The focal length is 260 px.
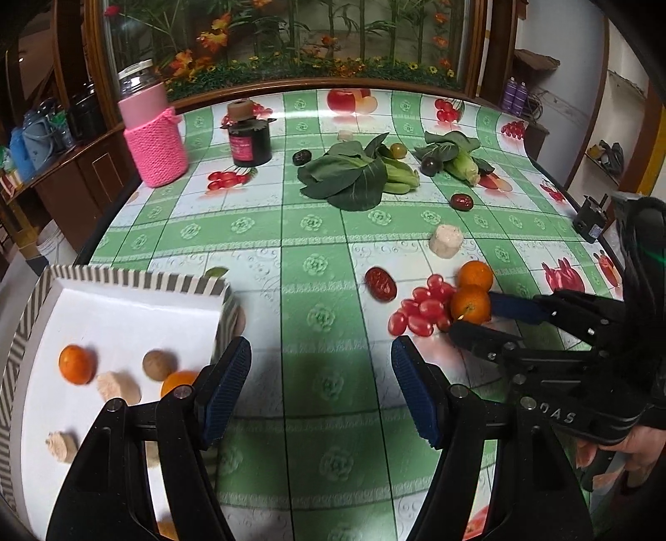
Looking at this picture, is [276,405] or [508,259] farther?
[508,259]

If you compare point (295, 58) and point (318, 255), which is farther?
point (295, 58)

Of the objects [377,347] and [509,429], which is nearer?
[509,429]

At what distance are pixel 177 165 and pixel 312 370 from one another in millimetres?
320

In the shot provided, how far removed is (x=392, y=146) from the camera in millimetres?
324

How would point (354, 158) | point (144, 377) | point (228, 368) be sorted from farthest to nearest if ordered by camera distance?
point (354, 158)
point (144, 377)
point (228, 368)

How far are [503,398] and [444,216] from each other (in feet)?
0.631

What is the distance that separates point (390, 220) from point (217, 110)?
14.97 inches

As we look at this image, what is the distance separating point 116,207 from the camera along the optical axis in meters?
0.270

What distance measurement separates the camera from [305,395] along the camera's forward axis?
14.5cm

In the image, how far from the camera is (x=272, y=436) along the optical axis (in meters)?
0.127

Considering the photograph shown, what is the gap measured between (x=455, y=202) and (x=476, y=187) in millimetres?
93

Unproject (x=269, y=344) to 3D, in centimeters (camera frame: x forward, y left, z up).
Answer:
(16.6, 3.5, -4.8)

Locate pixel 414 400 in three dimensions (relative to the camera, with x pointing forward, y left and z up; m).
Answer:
(0.082, -0.035, -0.047)

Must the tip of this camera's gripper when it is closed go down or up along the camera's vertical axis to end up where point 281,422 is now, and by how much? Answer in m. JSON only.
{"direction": "down", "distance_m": 0.054}

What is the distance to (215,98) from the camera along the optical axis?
805mm

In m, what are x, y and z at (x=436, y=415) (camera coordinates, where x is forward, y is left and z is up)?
(0.065, -0.036, -0.044)

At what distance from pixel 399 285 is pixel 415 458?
129 mm

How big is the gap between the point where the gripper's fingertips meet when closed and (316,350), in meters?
0.037

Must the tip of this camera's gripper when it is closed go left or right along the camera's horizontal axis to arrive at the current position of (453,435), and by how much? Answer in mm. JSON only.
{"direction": "right", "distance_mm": 37}

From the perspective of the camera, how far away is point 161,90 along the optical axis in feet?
0.707

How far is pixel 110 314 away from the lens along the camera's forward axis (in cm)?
16.3

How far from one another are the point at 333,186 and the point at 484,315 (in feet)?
0.616

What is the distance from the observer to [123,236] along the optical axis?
9.31 inches

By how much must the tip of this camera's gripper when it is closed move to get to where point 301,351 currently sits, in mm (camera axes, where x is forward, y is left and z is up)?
(33, 12, -16)

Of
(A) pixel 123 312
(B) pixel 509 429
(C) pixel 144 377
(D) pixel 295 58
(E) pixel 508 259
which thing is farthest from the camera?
(D) pixel 295 58

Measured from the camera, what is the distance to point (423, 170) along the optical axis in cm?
30.5
